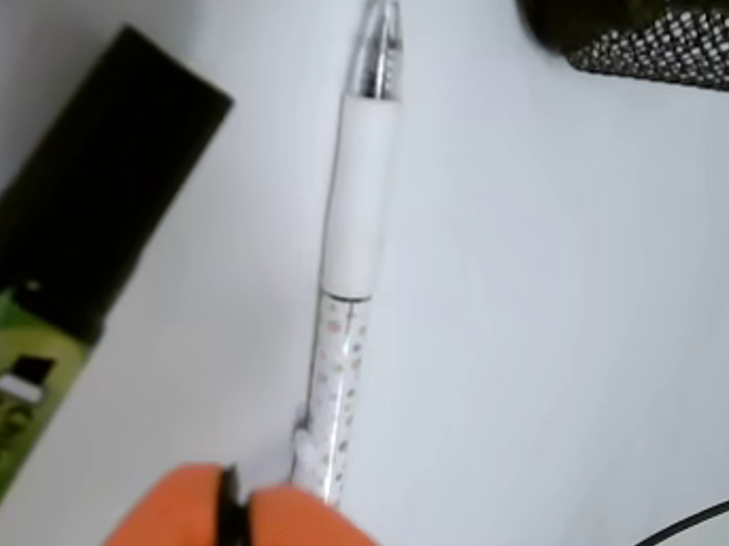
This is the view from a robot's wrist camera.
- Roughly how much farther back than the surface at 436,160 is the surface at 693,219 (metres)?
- 0.25 meters.
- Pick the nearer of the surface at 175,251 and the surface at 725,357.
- The surface at 175,251.
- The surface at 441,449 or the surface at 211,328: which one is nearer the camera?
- The surface at 211,328.
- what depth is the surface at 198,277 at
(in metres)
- 0.12 meters.
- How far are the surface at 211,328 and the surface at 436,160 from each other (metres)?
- 0.07 meters.
